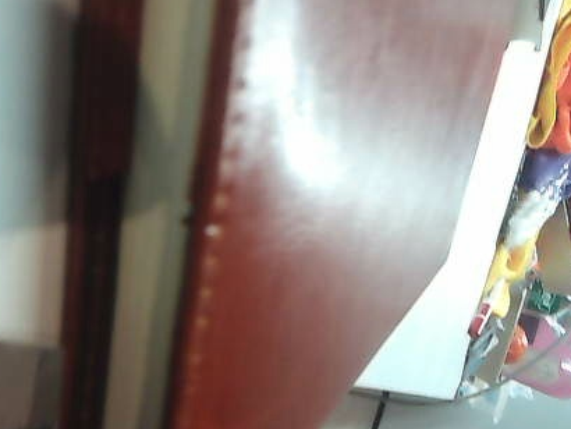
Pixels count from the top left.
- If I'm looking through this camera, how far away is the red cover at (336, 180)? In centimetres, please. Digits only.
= 10.3
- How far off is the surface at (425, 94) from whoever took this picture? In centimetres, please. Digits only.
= 14.5
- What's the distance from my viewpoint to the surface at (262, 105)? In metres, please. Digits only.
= 0.072
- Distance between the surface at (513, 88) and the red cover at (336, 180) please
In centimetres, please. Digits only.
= 49.8
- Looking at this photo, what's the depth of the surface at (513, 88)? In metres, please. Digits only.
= 0.554
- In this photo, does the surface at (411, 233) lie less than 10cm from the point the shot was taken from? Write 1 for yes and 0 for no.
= 0
